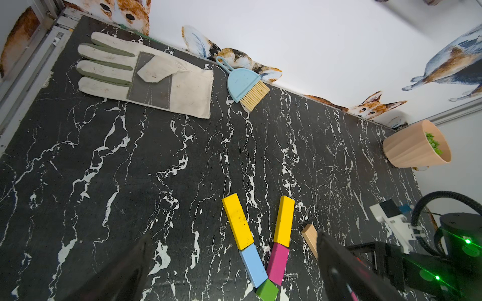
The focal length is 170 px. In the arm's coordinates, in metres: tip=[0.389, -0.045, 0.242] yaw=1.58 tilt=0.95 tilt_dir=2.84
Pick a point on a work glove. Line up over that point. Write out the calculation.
Work glove: at (128, 71)
Where the gripper would land: (183, 231)
Offset right in the picture ≈ -0.141 m
Offset up in the picture ≈ 0.270 m
Picture right, in the arm's axes = (cos(yaw), sin(yaw)) = (cos(1.58), sin(1.58)) = (-0.009, 1.000)
Picture up, in the arm's axes = (-sin(yaw), cos(yaw)) = (-1.000, -0.009)
Move = offset right · picture right + offset up · picture up = -0.141 · (-0.009, 1.000) + 0.270 · (-1.000, -0.009) = (-0.269, -0.143) m
Goal = tip + move = (0.389, -0.045) + (-0.269, -0.143) = (0.120, -0.188) m
Length of the move = √((-0.269)² + (-0.143)²) = 0.305 m
Lined up to begin with (within 0.02 m)? 0.305 ≥ 0.02, so no
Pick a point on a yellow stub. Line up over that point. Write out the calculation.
Yellow stub: at (243, 237)
Where the gripper would land: (183, 231)
Offset right in the picture ≈ 0.105 m
Offset up in the picture ≈ -0.011 m
Picture right, in the arm's axes = (cos(yaw), sin(yaw)) = (cos(1.58), sin(1.58)) = (-0.009, 1.000)
Picture up, in the arm's axes = (-sin(yaw), cos(yaw)) = (-1.000, -0.009)
Move = offset right · picture right + offset up · picture up = 0.105 · (-0.009, 1.000) + (-0.011) · (-1.000, -0.009) = (0.010, 0.105) m
Goal = tip + move = (0.389, -0.045) + (0.010, 0.105) = (0.399, 0.060) m
Length of the move = √(0.010² + 0.105²) = 0.105 m
Lined up to begin with (within 0.02 m)? 0.105 ≥ 0.02, so no
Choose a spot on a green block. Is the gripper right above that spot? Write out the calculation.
Green block: at (266, 292)
Where the gripper would land: (183, 231)
Offset right in the picture ≈ 0.148 m
Offset up in the picture ≈ -0.089 m
Picture right, in the arm's axes = (cos(yaw), sin(yaw)) = (cos(1.58), sin(1.58)) = (-0.009, 1.000)
Picture up, in the arm's axes = (-sin(yaw), cos(yaw)) = (-1.000, -0.009)
Move = offset right · picture right + offset up · picture up = 0.148 · (-0.009, 1.000) + (-0.089) · (-1.000, -0.009) = (0.088, 0.149) m
Goal = tip + move = (0.389, -0.045) + (0.088, 0.149) = (0.477, 0.104) m
Length of the move = √(0.088² + 0.149²) = 0.173 m
Lined up (within 0.02 m)? 0.173 ≥ 0.02, so no
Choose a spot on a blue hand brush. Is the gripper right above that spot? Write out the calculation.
Blue hand brush: at (248, 90)
Where the gripper would land: (183, 231)
Offset right in the picture ≈ 0.125 m
Offset up in the picture ≈ 0.312 m
Picture right, in the arm's axes = (cos(yaw), sin(yaw)) = (cos(1.58), sin(1.58)) = (-0.009, 1.000)
Picture up, in the arm's axes = (-sin(yaw), cos(yaw)) = (-1.000, -0.009)
Move = offset right · picture right + offset up · picture up = 0.125 · (-0.009, 1.000) + 0.312 · (-1.000, -0.009) = (-0.313, 0.122) m
Goal = tip + move = (0.389, -0.045) + (-0.313, 0.122) = (0.076, 0.077) m
Length of the move = √((-0.313)² + 0.122²) = 0.336 m
Lined up (within 0.02 m)? 0.336 ≥ 0.02, so no
